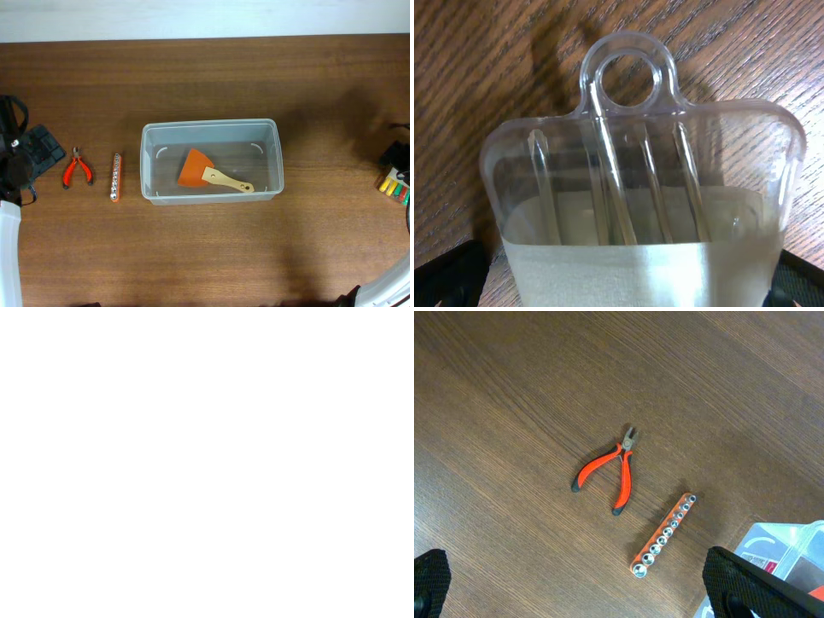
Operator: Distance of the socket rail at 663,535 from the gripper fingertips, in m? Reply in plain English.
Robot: roughly 0.265 m
